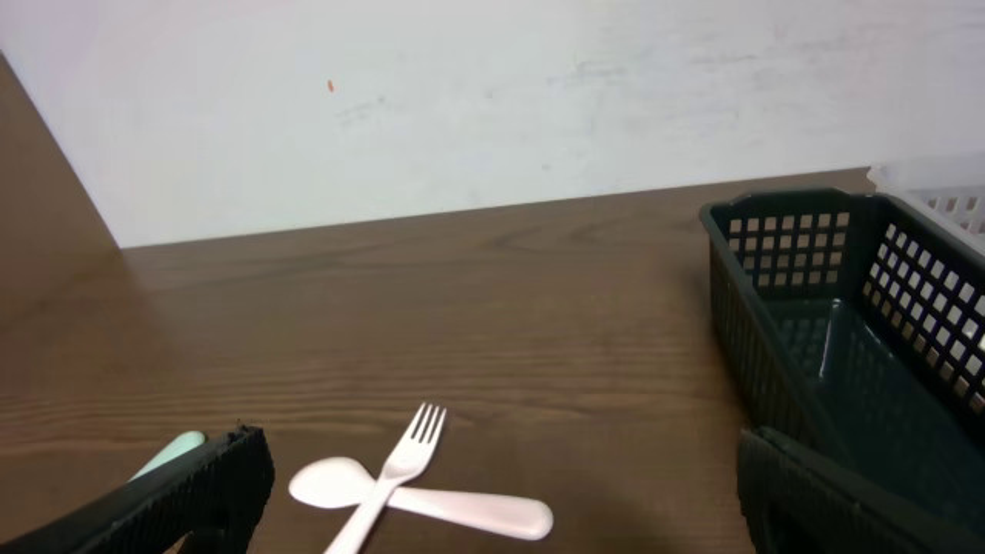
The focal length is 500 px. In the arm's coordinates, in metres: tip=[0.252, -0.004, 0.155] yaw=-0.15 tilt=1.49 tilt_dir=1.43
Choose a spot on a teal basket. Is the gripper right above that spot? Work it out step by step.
Teal basket: at (850, 283)
Spot straight below the gripper: below the picture
Offset right in the picture ≈ 0.247 m
Offset up in the picture ≈ 0.249 m
Picture right, in the arm's axes = (cos(yaw), sin(yaw)) = (cos(-0.15), sin(-0.15)) = (0.989, -0.149)
Picture up, in the arm's axes = (-sin(yaw), cos(yaw)) = (0.149, 0.989)
Move = offset right × picture right + offset up × picture up = 0.247 × (0.989, -0.149) + 0.249 × (0.149, 0.989) = (0.281, 0.209) m
Goal = tip + move = (0.252, -0.004) + (0.281, 0.209) = (0.533, 0.205) m
Distance to move = √(0.281² + 0.209²) = 0.350 m
Lined up (within 0.02 m)? 0.350 ≥ 0.02, so no
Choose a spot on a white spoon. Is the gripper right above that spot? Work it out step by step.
White spoon: at (333, 482)
Spot straight below the gripper: below the picture
Offset right in the picture ≈ -0.117 m
Offset up in the picture ≈ 0.128 m
Picture right, in the arm's axes = (cos(yaw), sin(yaw)) = (cos(-0.15), sin(-0.15)) = (0.989, -0.149)
Picture up, in the arm's axes = (-sin(yaw), cos(yaw)) = (0.149, 0.989)
Move = offset right × picture right + offset up × picture up = -0.117 × (0.989, -0.149) + 0.128 × (0.149, 0.989) = (-0.097, 0.144) m
Goal = tip + move = (0.252, -0.004) + (-0.097, 0.144) = (0.155, 0.140) m
Distance to move = √((-0.097)² + 0.144²) = 0.174 m
Lined up (within 0.02 m)? 0.174 ≥ 0.02, so no
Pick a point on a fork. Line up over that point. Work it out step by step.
Fork: at (408, 459)
Spot straight below the gripper: below the picture
Offset right in the picture ≈ -0.073 m
Offset up in the picture ≈ 0.141 m
Picture right, in the arm's axes = (cos(yaw), sin(yaw)) = (cos(-0.15), sin(-0.15)) = (0.989, -0.149)
Picture up, in the arm's axes = (-sin(yaw), cos(yaw)) = (0.149, 0.989)
Move = offset right × picture right + offset up × picture up = -0.073 × (0.989, -0.149) + 0.141 × (0.149, 0.989) = (-0.051, 0.150) m
Goal = tip + move = (0.252, -0.004) + (-0.051, 0.150) = (0.201, 0.146) m
Distance to move = √((-0.051)² + 0.150²) = 0.158 m
Lined up already (within 0.02 m)? 0.158 ≥ 0.02, so no
